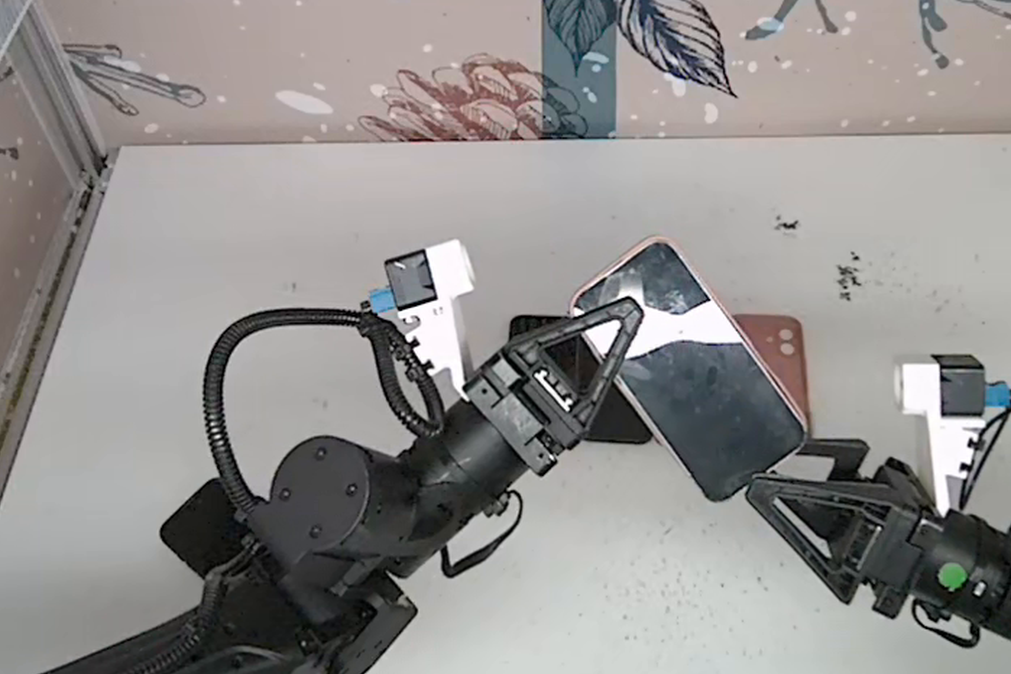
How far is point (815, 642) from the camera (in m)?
0.875
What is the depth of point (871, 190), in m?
1.219
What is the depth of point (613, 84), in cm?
124.2
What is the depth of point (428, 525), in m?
0.586
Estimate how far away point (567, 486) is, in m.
0.966
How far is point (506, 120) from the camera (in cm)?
127.0
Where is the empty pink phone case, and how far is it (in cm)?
(775, 343), 107.1 cm
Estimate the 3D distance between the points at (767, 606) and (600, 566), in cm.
14.4
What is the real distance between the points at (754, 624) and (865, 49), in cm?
66.6
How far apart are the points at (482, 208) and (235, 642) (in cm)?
71.1
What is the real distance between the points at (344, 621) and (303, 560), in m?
0.075
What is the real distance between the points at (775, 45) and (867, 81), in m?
0.127
